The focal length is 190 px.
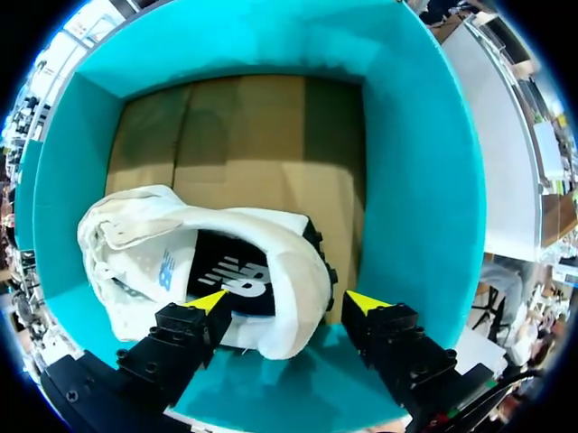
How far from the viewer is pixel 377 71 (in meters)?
0.131

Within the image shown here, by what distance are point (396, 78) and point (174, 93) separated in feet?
0.859

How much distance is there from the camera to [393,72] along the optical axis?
4.09 inches

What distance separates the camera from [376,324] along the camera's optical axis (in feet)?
0.213

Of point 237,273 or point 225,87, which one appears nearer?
point 237,273

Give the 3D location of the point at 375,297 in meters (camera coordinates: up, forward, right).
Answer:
(-0.066, 0.142, 0.075)

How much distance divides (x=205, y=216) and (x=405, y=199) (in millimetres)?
127

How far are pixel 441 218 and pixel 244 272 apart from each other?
143 millimetres

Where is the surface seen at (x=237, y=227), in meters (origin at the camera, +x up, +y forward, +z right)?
(-0.004, 0.098, -0.026)

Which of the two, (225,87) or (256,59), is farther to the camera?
(225,87)

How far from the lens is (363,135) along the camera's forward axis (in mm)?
185

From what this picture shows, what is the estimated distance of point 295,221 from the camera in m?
0.166

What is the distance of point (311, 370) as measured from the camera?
106 millimetres

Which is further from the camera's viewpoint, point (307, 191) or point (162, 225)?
point (307, 191)

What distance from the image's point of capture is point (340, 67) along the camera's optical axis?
15.7 centimetres

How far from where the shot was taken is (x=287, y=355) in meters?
0.064

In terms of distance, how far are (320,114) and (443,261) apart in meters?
0.183
